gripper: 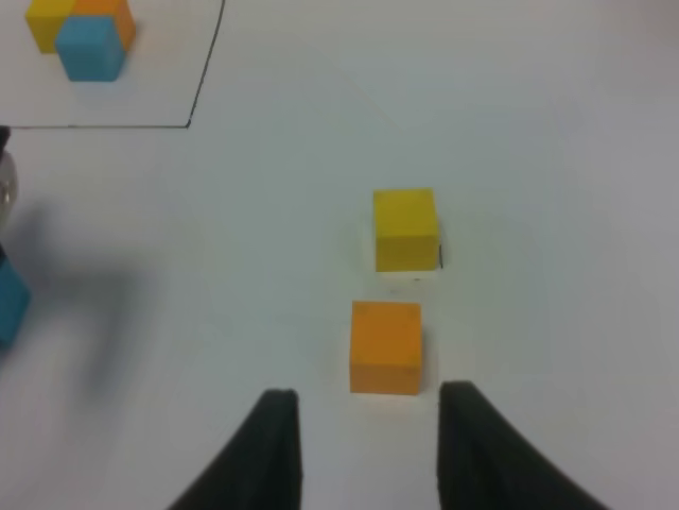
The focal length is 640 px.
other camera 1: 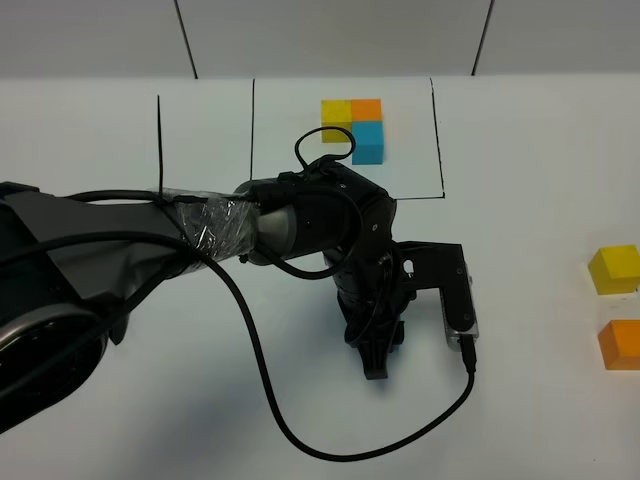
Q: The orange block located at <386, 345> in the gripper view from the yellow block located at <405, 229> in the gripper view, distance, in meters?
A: I get 0.084 meters.
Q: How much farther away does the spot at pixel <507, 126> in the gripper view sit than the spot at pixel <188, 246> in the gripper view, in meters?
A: Around 0.070 meters deeper.
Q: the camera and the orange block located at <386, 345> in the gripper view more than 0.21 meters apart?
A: yep
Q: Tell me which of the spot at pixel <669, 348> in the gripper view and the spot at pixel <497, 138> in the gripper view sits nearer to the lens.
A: The spot at pixel <669, 348> in the gripper view, I think.
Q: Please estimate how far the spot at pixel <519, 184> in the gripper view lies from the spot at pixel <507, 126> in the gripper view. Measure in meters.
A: About 0.065 meters, straight-line.
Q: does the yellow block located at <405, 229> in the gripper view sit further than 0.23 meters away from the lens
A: yep
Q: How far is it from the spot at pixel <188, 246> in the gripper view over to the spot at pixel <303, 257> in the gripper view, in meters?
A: roughly 0.082 meters
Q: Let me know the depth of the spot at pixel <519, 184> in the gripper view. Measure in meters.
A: Around 0.482 meters.
